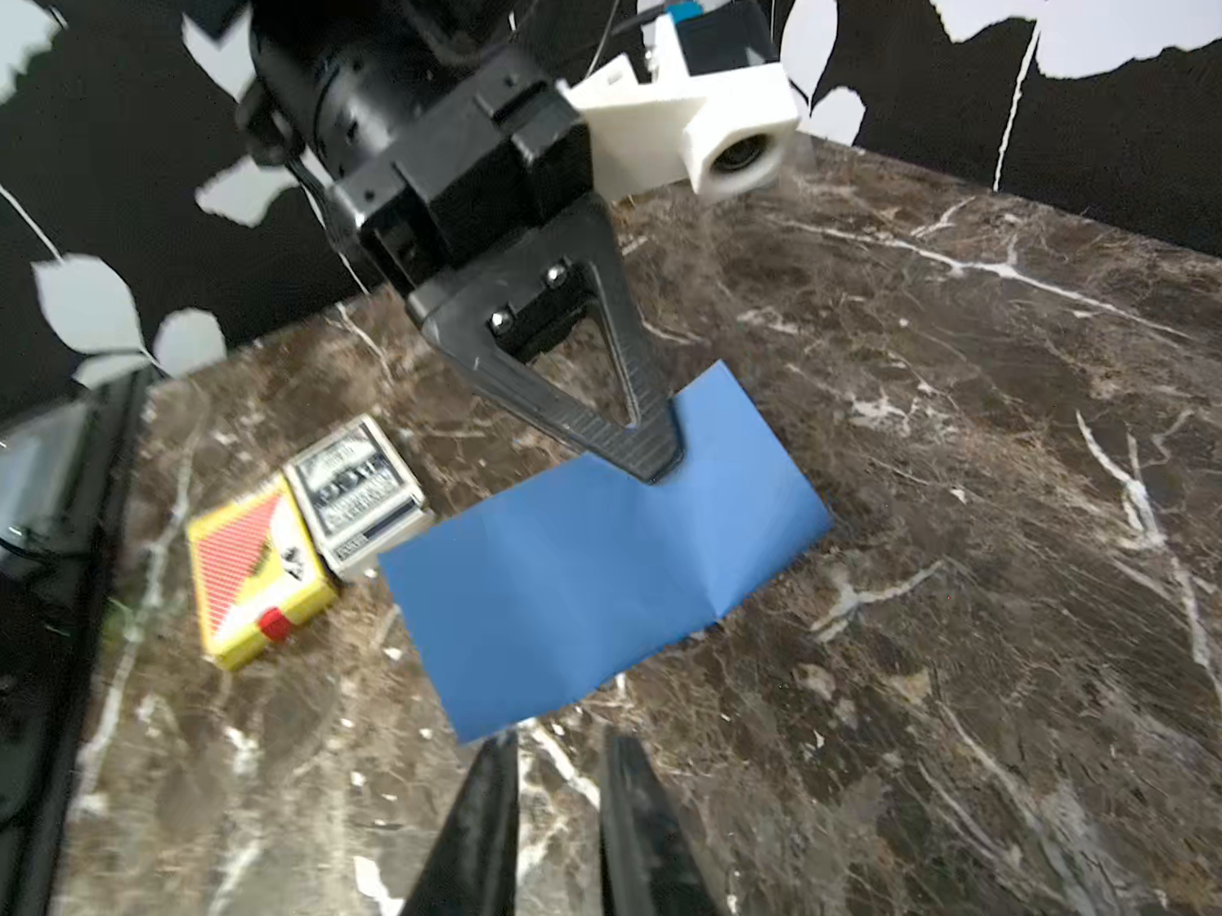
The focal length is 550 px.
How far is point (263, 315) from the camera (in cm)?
58.5
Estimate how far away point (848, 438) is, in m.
0.313
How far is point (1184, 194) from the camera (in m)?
0.362
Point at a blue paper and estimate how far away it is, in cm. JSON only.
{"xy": [589, 566], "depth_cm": 15.4}
